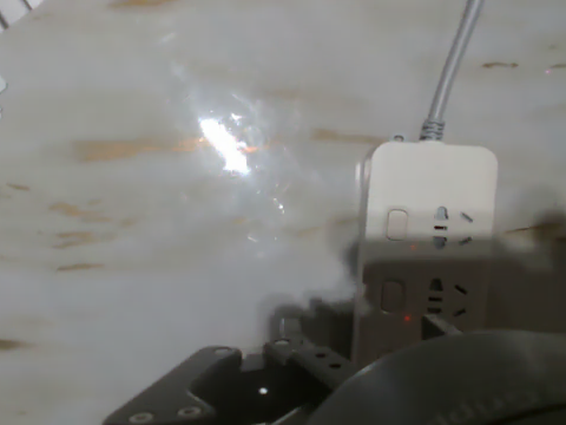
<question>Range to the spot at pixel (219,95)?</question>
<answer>Approximately 34.1 cm.</answer>
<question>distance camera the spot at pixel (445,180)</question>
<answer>I'd estimate 31.4 cm.</answer>
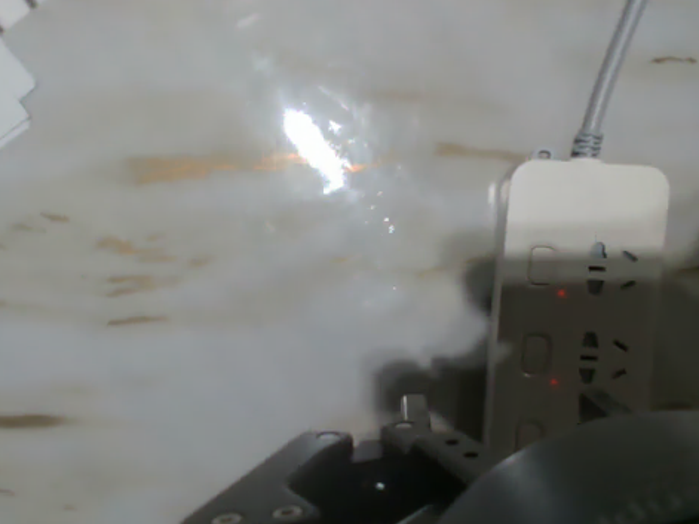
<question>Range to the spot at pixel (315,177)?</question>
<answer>Approximately 33.8 cm.</answer>
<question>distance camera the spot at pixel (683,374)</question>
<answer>I'd estimate 33.7 cm.</answer>
